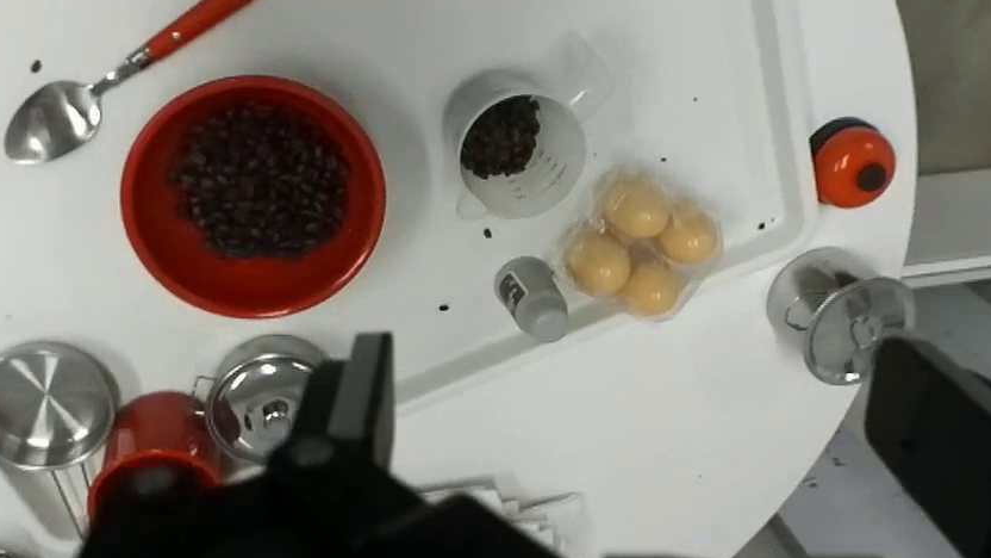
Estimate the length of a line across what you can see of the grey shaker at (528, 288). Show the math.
Actual span: about 7.1 cm
Endpoints: (510, 262), (560, 336)
Span in the image = sqrt((560 - 510)^2 + (336 - 262)^2) = 89 px
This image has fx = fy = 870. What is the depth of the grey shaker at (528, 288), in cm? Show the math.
Distance = focal length * actual span / span in the image = 870 * 7.1 / 89 = 69.4 cm
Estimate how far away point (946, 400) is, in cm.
13.6
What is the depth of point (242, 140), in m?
0.580
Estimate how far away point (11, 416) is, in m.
0.639
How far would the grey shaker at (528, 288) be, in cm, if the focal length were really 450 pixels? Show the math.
Distance = focal length * actual span / span in the image = 450 * 7.1 / 89 = 35.9 cm
